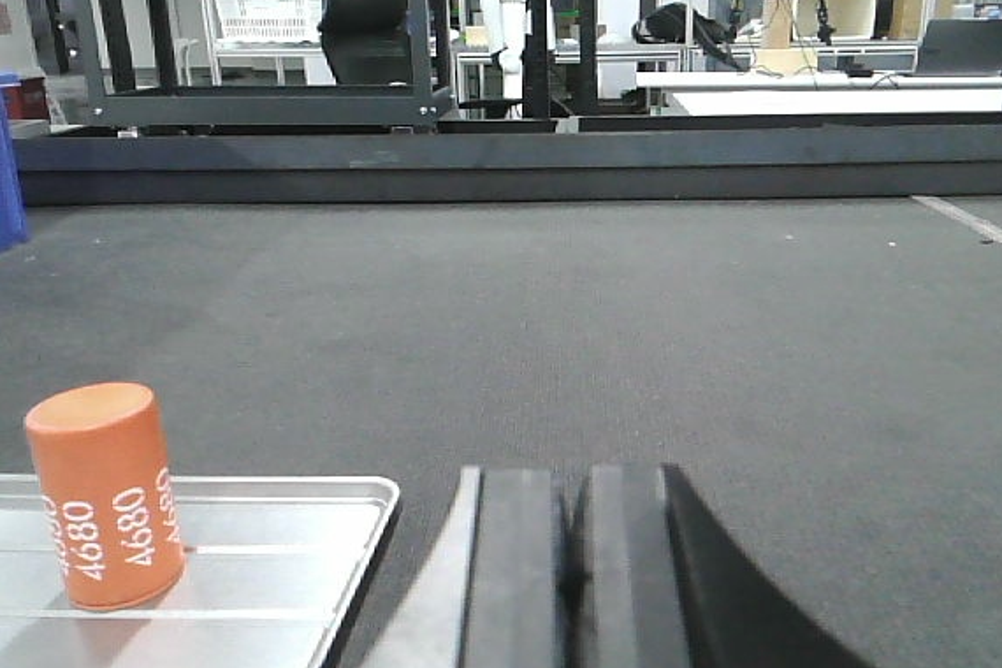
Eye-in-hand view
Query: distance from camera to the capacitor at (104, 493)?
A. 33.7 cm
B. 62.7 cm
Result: A
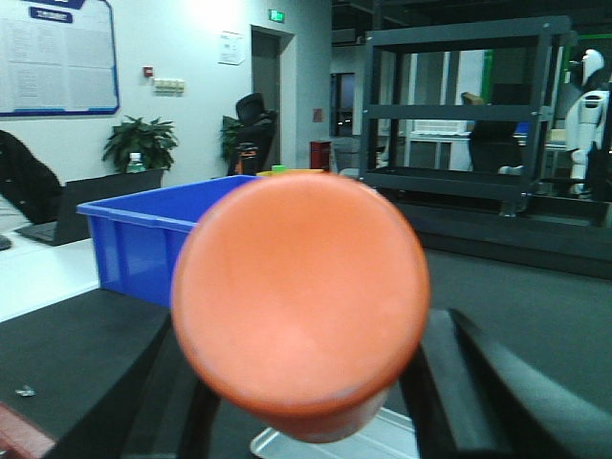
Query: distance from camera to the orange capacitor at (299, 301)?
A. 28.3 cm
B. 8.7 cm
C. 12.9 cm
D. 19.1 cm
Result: B
